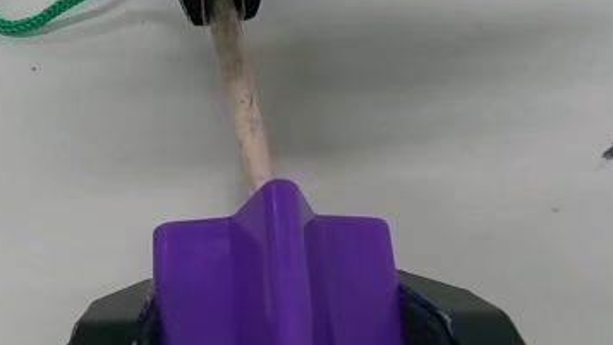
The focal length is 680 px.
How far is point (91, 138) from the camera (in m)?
0.120
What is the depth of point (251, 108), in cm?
10.0
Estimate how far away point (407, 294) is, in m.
0.082
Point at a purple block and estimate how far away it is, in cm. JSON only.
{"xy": [273, 296], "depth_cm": 7.5}
